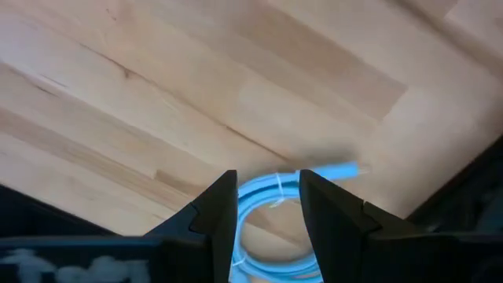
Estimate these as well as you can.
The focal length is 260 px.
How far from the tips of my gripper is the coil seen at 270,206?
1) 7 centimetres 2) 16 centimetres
2
